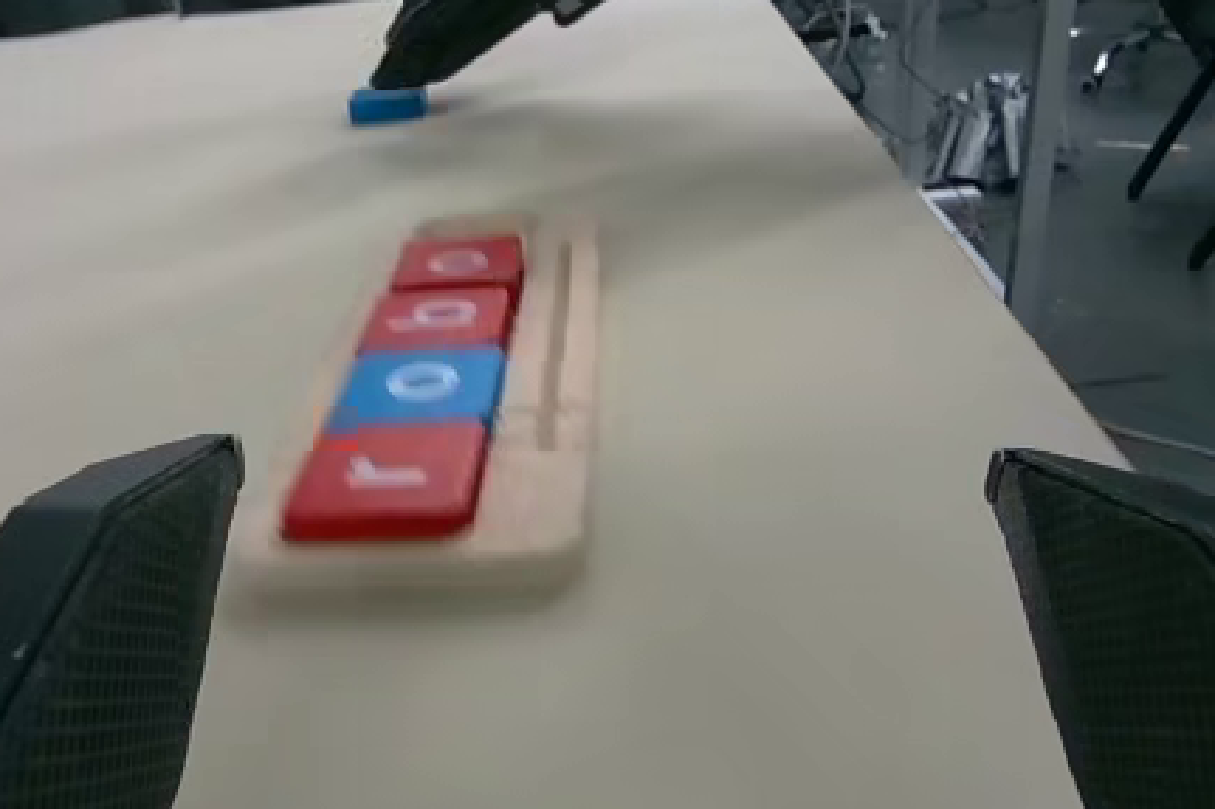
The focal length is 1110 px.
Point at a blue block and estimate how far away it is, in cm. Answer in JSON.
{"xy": [429, 384], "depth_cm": 21.5}
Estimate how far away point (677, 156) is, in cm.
34.9
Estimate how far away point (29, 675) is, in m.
0.062
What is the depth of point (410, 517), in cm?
17.8
